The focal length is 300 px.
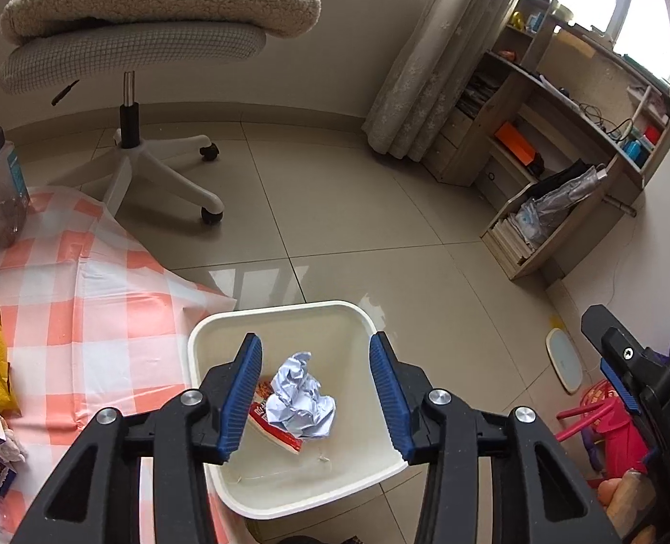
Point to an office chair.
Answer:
[139, 42]

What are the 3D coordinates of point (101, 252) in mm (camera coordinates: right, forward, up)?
(-302, 296, 24)

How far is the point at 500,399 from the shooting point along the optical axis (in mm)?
700

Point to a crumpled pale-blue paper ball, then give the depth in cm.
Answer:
[303,395], 27.4 cm

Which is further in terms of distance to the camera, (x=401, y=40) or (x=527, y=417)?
(x=401, y=40)

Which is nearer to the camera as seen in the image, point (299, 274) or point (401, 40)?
point (299, 274)

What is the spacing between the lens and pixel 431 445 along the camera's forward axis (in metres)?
0.064

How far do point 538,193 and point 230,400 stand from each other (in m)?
1.247

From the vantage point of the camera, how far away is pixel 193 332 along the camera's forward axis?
28.4 centimetres

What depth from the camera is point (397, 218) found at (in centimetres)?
103.5

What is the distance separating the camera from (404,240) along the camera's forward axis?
96.5 cm

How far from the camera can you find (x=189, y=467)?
1.94 inches

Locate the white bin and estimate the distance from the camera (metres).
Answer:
[274, 318], 0.343 metres

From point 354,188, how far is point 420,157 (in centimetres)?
48.0

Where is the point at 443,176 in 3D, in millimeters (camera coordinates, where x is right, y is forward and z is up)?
(541, 1351, 468)

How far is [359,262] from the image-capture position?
2.729 feet

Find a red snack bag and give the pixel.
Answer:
(274,429)

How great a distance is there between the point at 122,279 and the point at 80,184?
53.7 centimetres

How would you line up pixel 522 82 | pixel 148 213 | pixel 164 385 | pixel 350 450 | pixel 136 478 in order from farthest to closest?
pixel 522 82, pixel 148 213, pixel 350 450, pixel 164 385, pixel 136 478

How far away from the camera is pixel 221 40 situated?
0.315 metres

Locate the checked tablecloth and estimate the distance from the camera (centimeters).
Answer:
[96,316], 24.6 centimeters

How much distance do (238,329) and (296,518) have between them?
0.382m
